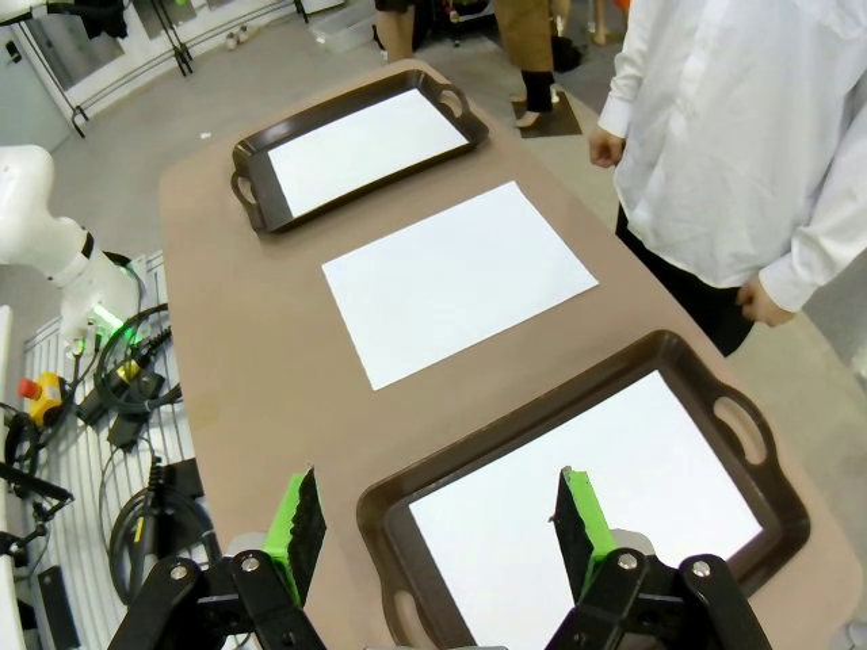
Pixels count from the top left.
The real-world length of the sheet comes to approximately 0.292 m.
